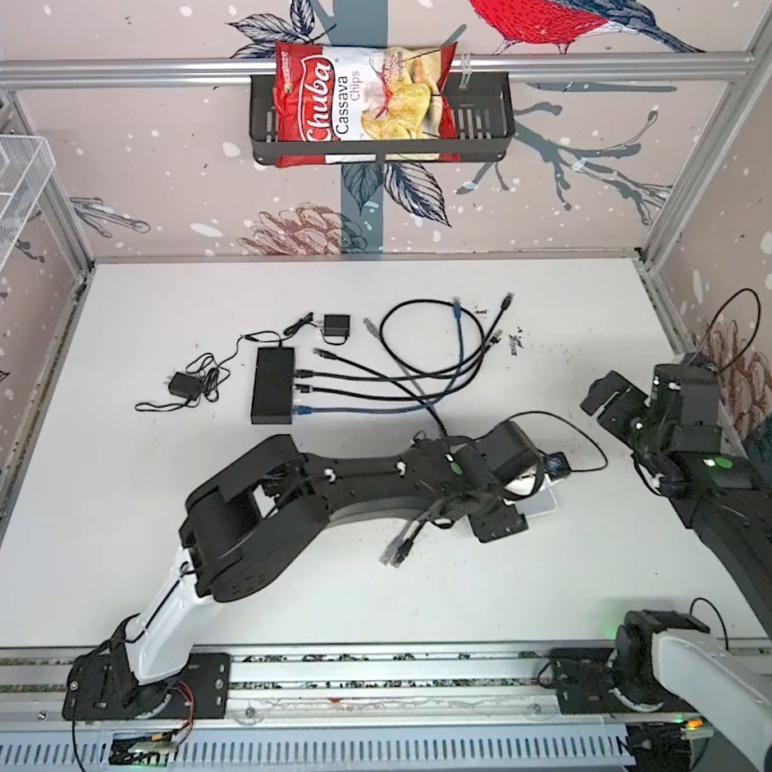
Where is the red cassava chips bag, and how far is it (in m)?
(320, 92), 0.907 m
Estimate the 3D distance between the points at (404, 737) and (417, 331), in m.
0.63
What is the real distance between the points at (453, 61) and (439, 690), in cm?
87.3
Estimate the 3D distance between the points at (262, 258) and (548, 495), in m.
0.73
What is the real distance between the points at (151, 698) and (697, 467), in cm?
62.0
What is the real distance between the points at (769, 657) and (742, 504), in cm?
41.2
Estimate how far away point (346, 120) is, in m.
0.91
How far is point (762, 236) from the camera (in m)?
0.96
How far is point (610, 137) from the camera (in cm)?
108.9
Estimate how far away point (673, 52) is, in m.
0.97
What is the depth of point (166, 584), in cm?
57.1
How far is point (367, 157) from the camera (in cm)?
93.3
